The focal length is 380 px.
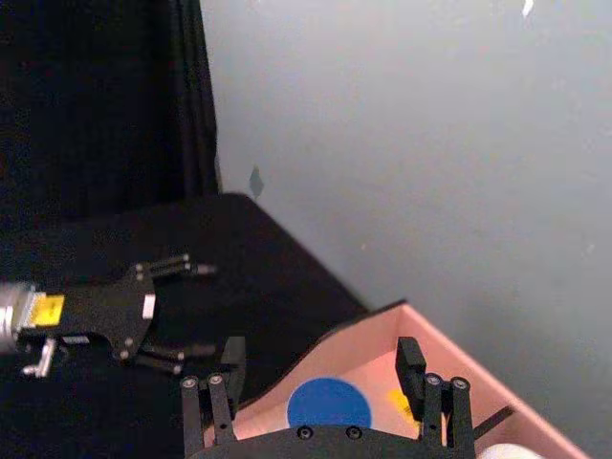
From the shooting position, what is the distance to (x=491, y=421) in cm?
23.5

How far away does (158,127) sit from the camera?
2.775 ft

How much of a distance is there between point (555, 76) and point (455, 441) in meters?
0.259

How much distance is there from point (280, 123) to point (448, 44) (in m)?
0.341

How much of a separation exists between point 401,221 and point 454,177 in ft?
0.307

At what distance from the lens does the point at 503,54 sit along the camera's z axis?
284mm

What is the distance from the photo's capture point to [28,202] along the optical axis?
2.498 feet

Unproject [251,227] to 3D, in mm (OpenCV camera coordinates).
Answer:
(-98, -5, 705)

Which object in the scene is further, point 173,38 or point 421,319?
point 173,38

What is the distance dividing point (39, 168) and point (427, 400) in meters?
0.863

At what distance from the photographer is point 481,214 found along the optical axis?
0.337m

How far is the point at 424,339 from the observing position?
30.3cm

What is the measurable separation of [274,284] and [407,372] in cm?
42.6

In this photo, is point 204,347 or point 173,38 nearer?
point 204,347

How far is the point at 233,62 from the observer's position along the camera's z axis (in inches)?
28.33

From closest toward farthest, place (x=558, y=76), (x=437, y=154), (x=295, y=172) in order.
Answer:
(x=558, y=76), (x=437, y=154), (x=295, y=172)

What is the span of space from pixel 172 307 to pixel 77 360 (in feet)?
0.403

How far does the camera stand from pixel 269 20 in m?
0.567

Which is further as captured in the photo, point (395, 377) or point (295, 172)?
point (295, 172)

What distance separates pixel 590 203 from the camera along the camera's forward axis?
10.22 inches

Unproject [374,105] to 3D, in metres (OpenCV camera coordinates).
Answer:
(0.079, -0.139, 0.421)

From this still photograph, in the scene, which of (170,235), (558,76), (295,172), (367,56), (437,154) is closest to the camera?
(558,76)

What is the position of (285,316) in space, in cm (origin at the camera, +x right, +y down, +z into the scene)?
(-2.4, 11.7, 50.5)
